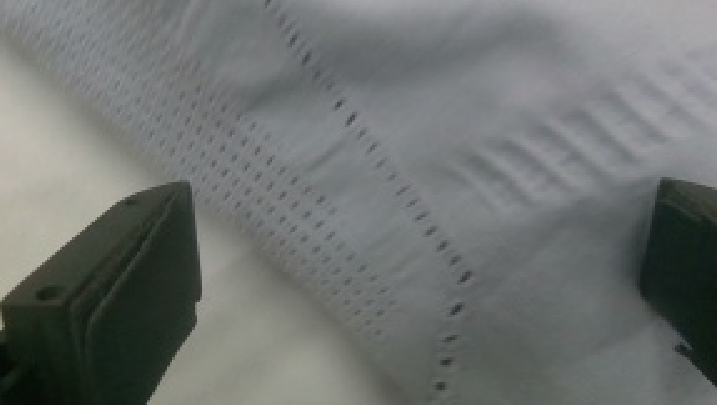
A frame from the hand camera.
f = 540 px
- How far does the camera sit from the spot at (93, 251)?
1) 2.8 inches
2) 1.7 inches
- 1
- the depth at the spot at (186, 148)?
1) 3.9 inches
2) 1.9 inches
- 1
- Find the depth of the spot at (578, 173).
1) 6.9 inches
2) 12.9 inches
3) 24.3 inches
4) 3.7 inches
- 4
